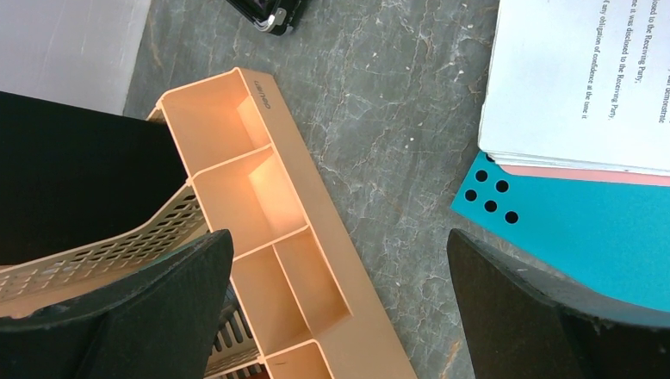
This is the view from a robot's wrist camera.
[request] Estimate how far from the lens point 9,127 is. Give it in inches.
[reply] 11.6 in
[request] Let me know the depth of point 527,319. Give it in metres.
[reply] 0.083 m
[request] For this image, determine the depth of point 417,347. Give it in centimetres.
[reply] 31.1 cm
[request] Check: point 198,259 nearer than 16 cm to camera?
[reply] Yes
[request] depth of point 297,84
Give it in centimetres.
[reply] 35.9 cm
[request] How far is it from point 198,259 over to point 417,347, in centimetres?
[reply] 25.2 cm
